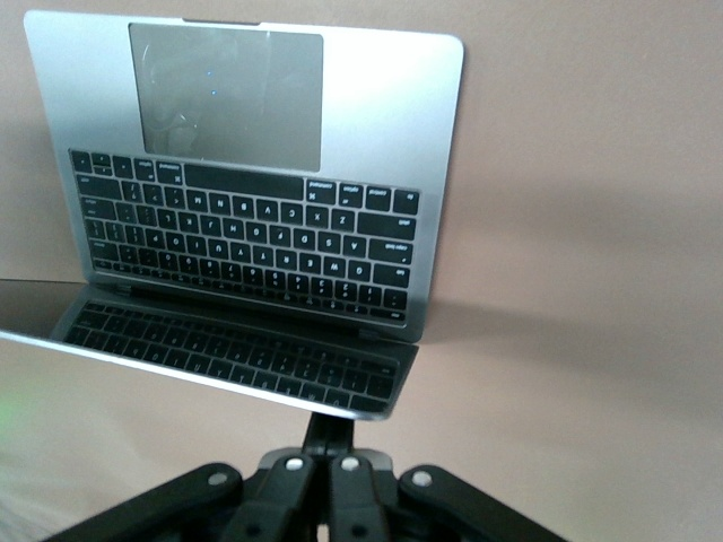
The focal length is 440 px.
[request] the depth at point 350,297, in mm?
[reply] Estimated at 332mm.
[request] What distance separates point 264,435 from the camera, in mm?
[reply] I'd say 423mm.
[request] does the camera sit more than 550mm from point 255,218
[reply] no
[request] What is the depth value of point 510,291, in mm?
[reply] I'd estimate 310mm.
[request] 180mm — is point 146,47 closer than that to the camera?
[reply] no
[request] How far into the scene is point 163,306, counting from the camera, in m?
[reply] Close to 0.356m.
